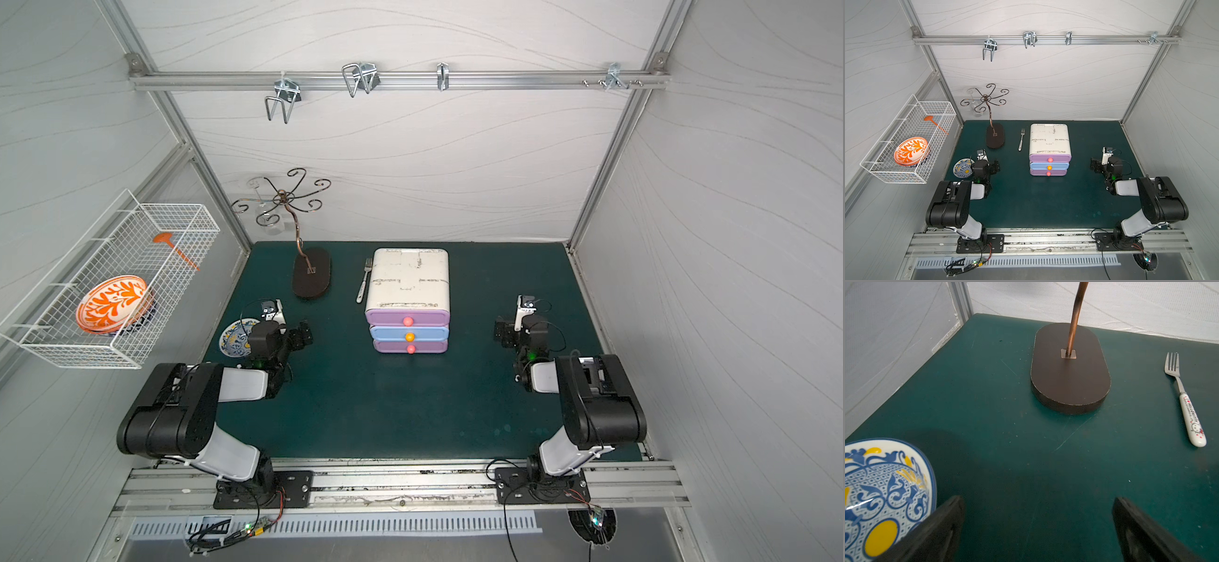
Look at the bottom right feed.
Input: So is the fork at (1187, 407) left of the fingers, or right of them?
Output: right
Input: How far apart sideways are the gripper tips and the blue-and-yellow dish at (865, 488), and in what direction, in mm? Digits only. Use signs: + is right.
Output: -154
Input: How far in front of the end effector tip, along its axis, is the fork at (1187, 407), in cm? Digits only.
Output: 14.3
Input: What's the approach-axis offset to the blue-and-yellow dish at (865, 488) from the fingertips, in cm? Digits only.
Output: 3.5
